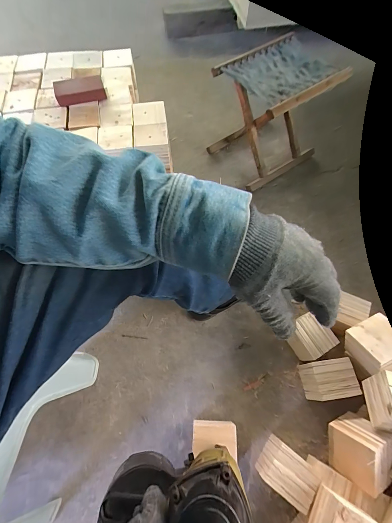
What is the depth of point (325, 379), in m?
0.588
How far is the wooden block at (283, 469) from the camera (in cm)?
55.4
